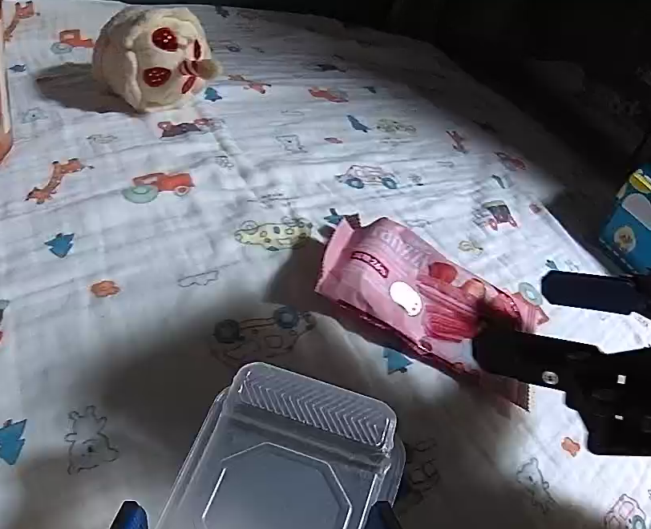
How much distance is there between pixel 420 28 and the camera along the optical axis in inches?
31.36

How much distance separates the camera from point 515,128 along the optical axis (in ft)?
1.997

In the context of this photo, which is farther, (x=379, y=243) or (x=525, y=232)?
(x=525, y=232)

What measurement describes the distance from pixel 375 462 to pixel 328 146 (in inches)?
11.54

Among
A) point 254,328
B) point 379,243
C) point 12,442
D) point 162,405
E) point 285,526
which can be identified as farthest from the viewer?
point 379,243

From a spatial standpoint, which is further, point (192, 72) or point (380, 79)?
point (380, 79)

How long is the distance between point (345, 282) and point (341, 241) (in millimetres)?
31

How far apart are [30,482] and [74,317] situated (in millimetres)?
79

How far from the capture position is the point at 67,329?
0.192 meters

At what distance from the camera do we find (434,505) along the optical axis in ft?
0.598

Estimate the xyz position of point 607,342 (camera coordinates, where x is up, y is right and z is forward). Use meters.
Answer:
(-0.043, 0.206, 0.315)

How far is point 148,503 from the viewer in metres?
0.148

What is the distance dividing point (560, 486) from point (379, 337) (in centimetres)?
12.0

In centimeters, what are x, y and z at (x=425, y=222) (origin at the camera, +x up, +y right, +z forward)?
(3.1, 6.9, 34.0)

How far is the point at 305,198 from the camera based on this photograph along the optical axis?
0.317m

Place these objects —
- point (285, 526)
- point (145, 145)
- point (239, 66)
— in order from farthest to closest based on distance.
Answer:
point (239, 66) → point (145, 145) → point (285, 526)

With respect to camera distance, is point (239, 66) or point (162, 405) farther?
point (239, 66)

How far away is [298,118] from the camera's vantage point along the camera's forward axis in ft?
1.343

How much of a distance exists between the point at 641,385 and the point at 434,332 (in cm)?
13.0

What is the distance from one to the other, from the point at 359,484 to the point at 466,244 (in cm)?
24.2

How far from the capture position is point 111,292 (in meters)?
0.215

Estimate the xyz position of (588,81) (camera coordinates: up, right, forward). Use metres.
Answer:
(0.298, 0.397, 0.636)

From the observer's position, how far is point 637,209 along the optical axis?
382 millimetres
